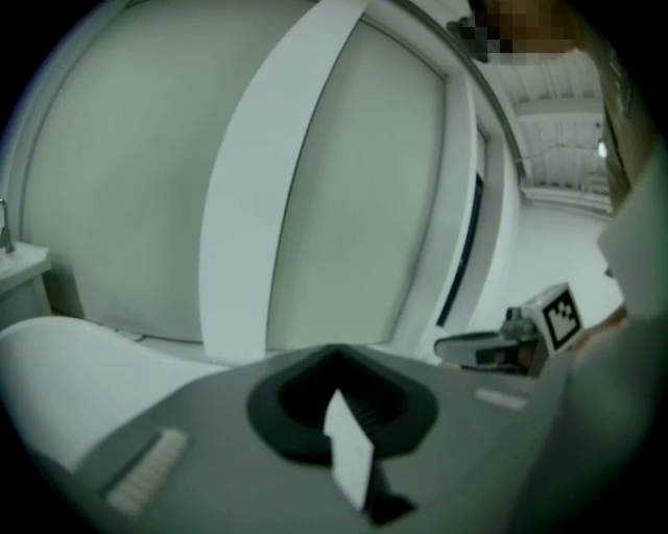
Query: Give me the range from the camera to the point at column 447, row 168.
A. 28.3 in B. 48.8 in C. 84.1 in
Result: A
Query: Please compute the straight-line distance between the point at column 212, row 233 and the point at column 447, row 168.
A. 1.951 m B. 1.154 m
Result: B
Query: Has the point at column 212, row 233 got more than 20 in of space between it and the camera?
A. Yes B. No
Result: B
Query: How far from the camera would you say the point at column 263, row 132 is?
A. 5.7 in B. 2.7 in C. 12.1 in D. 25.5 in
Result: C
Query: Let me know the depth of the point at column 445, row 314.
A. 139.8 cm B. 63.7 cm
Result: A
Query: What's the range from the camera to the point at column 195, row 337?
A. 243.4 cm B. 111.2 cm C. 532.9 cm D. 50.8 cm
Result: D
